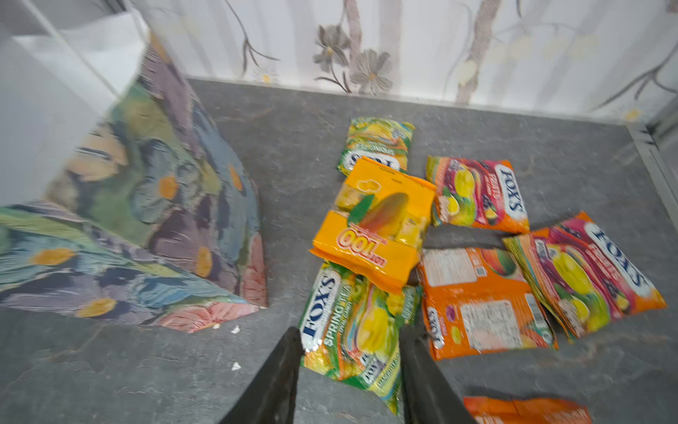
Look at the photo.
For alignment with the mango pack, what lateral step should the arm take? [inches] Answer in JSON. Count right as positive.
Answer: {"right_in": 1.8}
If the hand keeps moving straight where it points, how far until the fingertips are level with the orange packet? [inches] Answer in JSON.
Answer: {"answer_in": 6.1}
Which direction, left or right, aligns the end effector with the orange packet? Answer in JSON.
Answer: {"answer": "right"}
